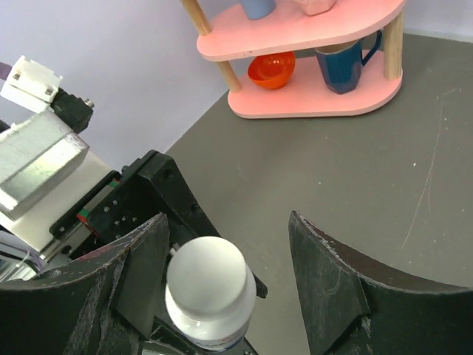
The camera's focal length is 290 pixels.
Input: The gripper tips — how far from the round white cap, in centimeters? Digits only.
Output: 2.6
